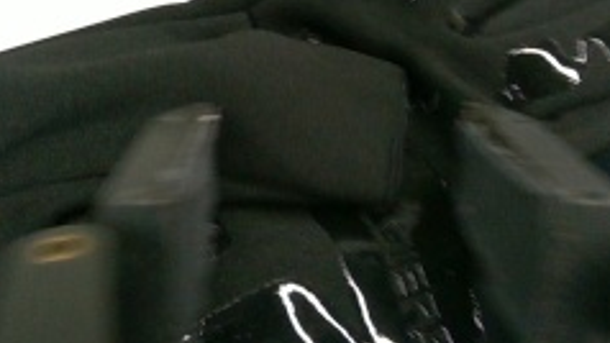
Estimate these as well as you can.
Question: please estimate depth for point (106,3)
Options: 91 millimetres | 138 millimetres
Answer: 138 millimetres

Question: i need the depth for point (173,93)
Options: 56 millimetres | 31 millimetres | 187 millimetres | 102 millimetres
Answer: 102 millimetres

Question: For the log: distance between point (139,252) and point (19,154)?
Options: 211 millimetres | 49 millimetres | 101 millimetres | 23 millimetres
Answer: 49 millimetres

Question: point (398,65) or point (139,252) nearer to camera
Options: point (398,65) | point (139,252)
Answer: point (139,252)

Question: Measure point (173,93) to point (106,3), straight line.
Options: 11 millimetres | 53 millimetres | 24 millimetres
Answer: 53 millimetres

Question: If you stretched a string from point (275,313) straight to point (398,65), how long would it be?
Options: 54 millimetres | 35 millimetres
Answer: 54 millimetres

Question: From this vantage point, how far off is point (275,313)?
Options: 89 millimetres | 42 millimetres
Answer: 89 millimetres

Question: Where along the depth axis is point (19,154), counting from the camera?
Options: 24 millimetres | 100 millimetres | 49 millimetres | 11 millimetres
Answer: 100 millimetres

